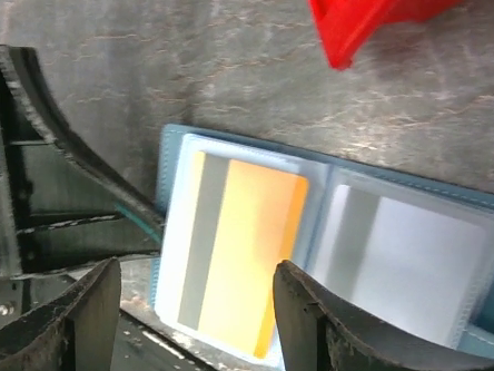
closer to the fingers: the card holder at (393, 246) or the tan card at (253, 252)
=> The tan card
